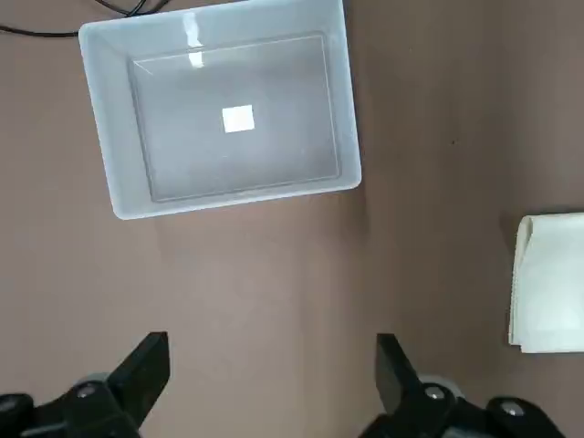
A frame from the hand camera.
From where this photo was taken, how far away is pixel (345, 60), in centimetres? 42.8 centimetres
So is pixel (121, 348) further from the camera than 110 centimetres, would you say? no
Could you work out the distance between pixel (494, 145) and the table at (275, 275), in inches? 15.5 inches
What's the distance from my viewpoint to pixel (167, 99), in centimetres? 53.4 centimetres
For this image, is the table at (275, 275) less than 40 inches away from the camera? yes
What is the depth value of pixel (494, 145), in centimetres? 53.9 centimetres
